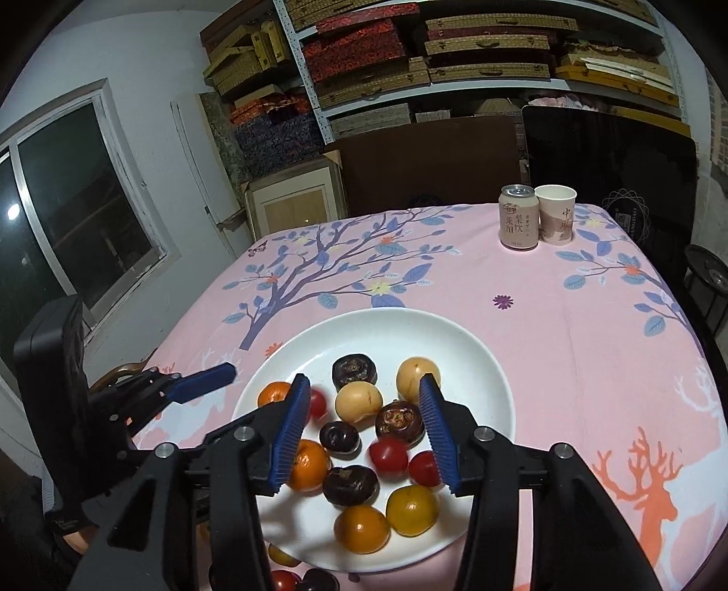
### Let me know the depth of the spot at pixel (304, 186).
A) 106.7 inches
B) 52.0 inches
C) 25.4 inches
B) 52.0 inches

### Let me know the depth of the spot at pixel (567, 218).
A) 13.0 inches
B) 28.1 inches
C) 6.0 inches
A) 13.0 inches

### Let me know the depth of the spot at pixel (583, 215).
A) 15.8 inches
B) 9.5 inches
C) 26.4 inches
A) 15.8 inches

